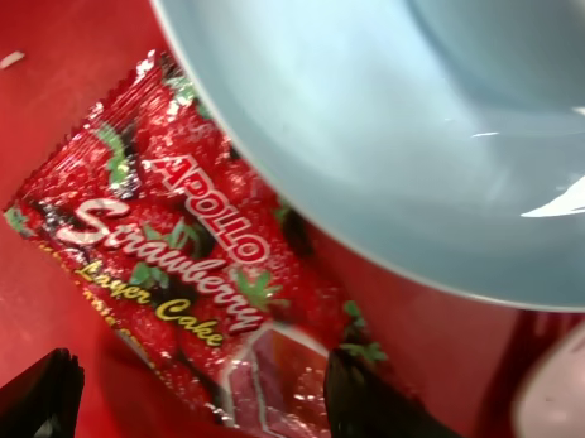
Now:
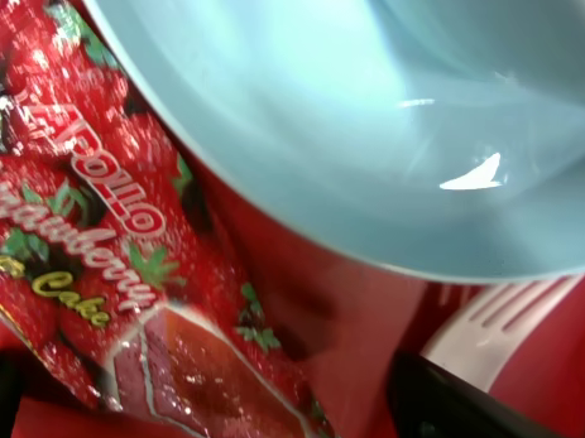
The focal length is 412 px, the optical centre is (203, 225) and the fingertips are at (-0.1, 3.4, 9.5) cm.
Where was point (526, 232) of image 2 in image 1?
out of view
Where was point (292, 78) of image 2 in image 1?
[367, 121]
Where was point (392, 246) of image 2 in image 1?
[478, 276]
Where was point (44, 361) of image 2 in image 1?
[166, 380]
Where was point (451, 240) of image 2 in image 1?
[541, 268]
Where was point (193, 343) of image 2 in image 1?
[299, 362]
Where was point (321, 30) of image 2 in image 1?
[387, 78]
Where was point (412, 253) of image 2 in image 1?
[504, 283]
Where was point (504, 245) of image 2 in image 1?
out of view
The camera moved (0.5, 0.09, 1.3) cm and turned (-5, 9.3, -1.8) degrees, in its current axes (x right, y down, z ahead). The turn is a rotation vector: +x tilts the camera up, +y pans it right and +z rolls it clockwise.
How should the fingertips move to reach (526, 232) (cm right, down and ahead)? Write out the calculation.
Match in image 1: out of view, so can't triangulate
Depth by eye: about 9.4 cm
Right of the camera = (x - centre x) * depth / focal length = (526 - 203) * 9.4 / 412 = 7.4 cm
Down from the camera = (y - centre y) * depth / focal length = (232 - 225) * 9.4 / 412 = 0.2 cm
Offset = (right, down, depth) - fingertips = (7.4, 0.2, 9.4) - (-0.1, 3.4, 9.5) = (7.5, -3.2, -0.1) cm
Would the fingertips close on that exact spot? no
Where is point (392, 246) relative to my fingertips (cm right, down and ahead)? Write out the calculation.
Match in image 1: (478, 276)
Lens distortion: small
With the camera's turn undone = (478, 276) rotated by (5, -9.3, 1.8) degrees = (388, 244)
Shift in x = 388 - 392 = -4 px, too small to triangulate
Depth by eye: about 9.1 cm
Right of the camera = (x - centre x) * depth / focal length = (392 - 203) * 9.1 / 412 = 4.2 cm
Down from the camera = (y - centre y) * depth / focal length = (246 - 225) * 9.1 / 412 = 0.5 cm
Offset = (right, down, depth) - fingertips = (4.2, 0.5, 9.1) - (-0.1, 3.4, 9.5) = (4.3, -2.9, -0.4) cm
Would the fingertips close on that exact spot? no
